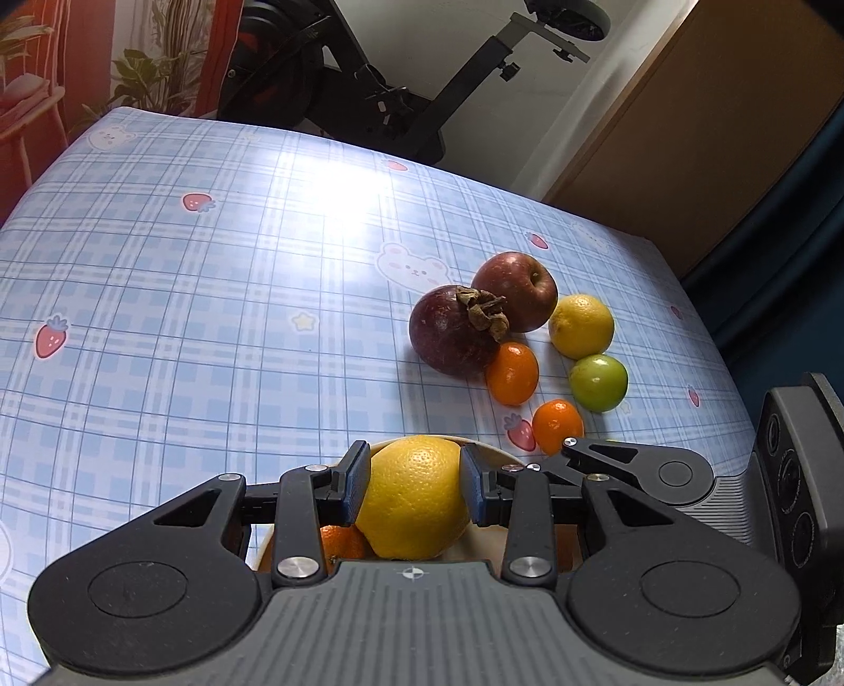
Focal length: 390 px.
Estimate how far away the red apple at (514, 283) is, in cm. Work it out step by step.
Actual span ~ 6.3 cm
Edges: (491, 257), (547, 320)
Span in pixels = sqrt((547 - 491)**2 + (320 - 257)**2) = 84 px
Distance from the camera = focal length * actual span / span in pixels = 390 * 6.3 / 84 = 29.2 cm
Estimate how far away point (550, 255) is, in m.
0.420
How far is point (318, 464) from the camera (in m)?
0.203
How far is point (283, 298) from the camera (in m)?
0.251
